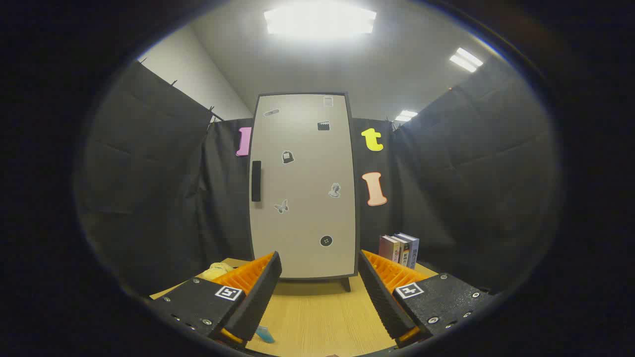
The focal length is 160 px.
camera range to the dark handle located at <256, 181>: 495 millimetres
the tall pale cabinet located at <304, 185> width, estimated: 342 millimetres
